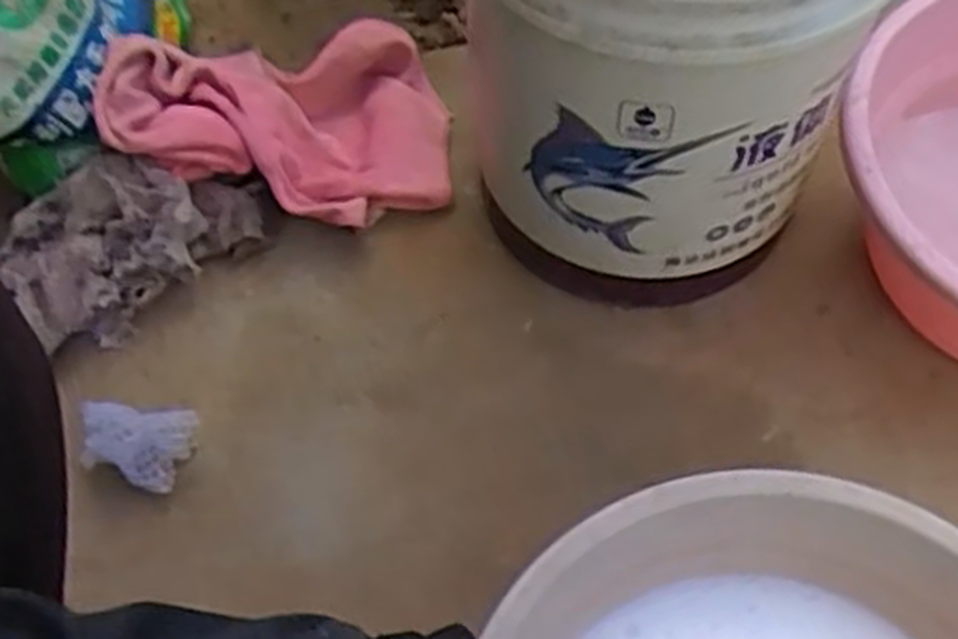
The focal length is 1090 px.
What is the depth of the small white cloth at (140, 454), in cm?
80.7
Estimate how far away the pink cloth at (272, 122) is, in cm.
92.9
